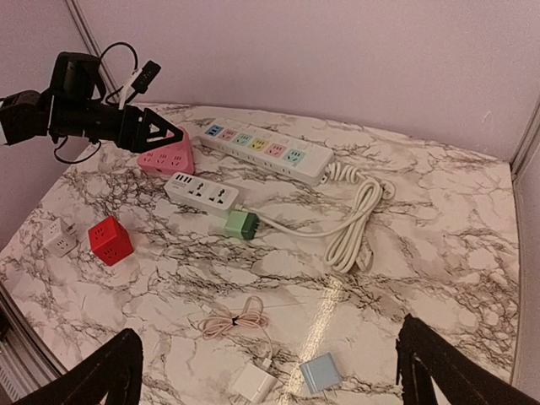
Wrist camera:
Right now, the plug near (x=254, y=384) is 275 mm from the gripper tips.
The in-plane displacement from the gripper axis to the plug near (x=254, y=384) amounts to 11 mm left and 249 mm down.
